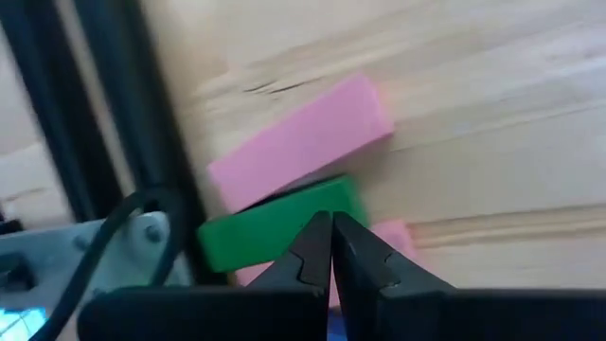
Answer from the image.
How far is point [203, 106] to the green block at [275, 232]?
roughly 7.1 centimetres
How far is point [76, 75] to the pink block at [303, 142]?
roughly 13.5 centimetres
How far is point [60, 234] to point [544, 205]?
roughly 22.9 centimetres
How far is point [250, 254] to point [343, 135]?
roughly 6.7 centimetres
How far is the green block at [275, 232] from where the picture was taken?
roughly 13.2 centimetres
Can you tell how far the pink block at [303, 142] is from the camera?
roughly 12.2 centimetres
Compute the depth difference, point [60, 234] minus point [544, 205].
roughly 6.0 centimetres
